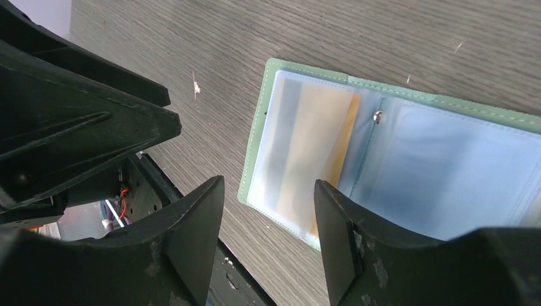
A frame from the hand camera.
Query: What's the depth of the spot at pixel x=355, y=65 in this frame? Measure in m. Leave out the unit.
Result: 0.148
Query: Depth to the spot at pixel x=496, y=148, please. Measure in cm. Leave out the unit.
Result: 11.0
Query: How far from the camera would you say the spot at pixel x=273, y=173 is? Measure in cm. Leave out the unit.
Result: 18.4
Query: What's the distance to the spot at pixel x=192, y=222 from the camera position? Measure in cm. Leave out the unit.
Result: 9.4
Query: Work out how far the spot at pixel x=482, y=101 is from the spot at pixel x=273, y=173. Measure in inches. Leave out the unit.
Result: 4.6
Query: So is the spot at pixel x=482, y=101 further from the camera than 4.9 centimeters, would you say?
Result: yep
